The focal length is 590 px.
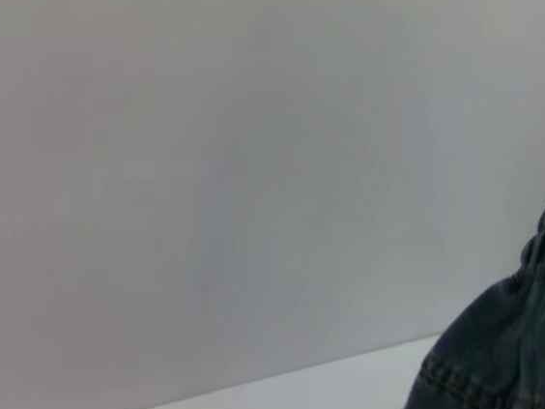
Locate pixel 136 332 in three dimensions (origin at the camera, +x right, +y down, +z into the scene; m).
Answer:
(-0.091, 0.086, 0.397)

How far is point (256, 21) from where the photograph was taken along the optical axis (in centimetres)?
39.4

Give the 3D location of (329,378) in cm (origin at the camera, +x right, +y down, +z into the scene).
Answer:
(4.8, 14.8, 50.0)

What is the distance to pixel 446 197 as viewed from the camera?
58.5 cm

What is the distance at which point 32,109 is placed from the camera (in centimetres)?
32.0

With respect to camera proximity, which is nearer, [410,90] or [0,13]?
[0,13]

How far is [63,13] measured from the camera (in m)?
0.32

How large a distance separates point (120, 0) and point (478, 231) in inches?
17.90

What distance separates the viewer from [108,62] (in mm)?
339

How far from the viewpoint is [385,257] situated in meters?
0.55

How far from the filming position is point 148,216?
380 mm

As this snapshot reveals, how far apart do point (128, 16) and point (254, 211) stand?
0.533ft

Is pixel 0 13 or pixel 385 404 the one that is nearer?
pixel 0 13

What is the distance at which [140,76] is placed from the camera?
353 mm

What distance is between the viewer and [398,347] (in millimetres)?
588

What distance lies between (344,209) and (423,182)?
104mm

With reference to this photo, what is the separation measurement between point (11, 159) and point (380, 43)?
29.3cm

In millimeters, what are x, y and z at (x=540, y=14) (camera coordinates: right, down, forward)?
(272, -193, 606)

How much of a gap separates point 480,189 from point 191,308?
35.0 cm

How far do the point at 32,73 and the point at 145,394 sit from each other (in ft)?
0.75
